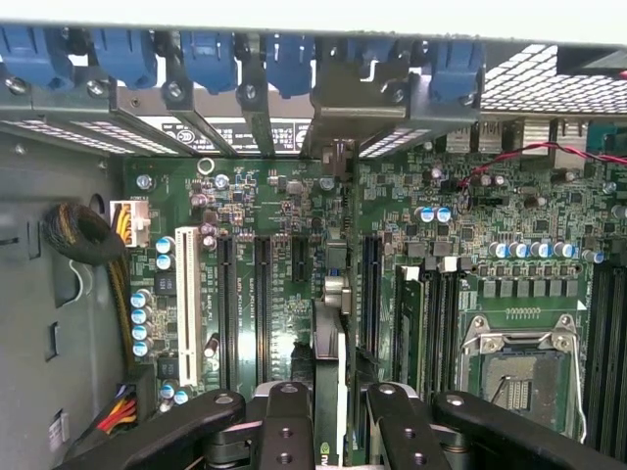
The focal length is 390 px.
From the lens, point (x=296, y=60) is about 9.3 cm away.
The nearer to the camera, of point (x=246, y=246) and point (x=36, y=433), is point (x=36, y=433).
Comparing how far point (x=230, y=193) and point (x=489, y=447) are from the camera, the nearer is point (x=489, y=447).
